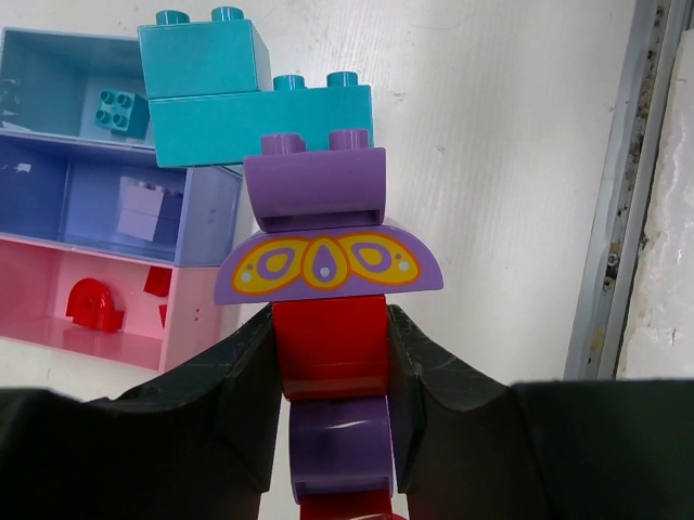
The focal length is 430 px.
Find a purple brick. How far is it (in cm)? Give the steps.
Position in the image: (341, 454)
Edges: (336, 399), (343, 492)
Size in pixels = √((343 - 336)² + (492 - 399)²) = 93 px
Real size ≈ 3.0 cm
Depth = focal length · real size / size in pixels = 430 · 3.0 / 93 = 13.9 cm
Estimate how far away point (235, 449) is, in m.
0.09
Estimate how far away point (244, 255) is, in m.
0.11
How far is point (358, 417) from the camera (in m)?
0.13
